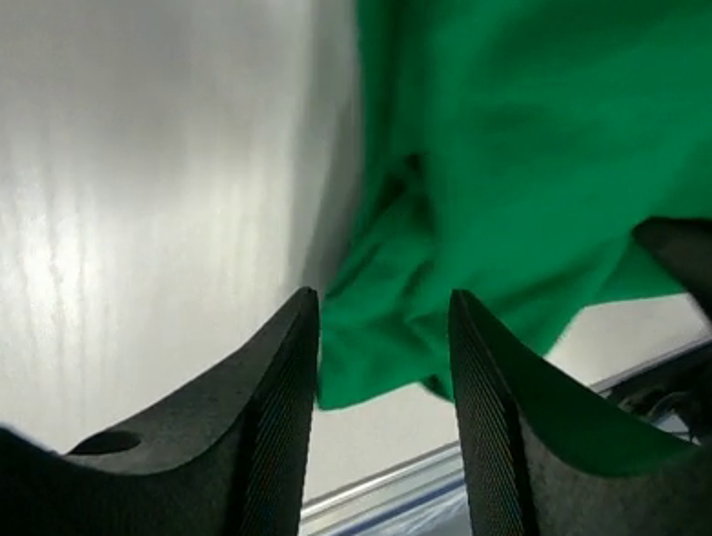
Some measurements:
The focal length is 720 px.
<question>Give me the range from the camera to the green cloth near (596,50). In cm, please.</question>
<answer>14.3 cm.</answer>
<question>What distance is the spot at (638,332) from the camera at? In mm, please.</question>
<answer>408 mm.</answer>
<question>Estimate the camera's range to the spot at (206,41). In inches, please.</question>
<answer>5.5 in.</answer>
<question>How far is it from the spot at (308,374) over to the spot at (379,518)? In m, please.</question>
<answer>0.341 m.</answer>
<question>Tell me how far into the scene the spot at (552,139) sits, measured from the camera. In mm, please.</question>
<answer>157 mm.</answer>
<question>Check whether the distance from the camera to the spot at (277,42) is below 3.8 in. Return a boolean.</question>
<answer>False</answer>
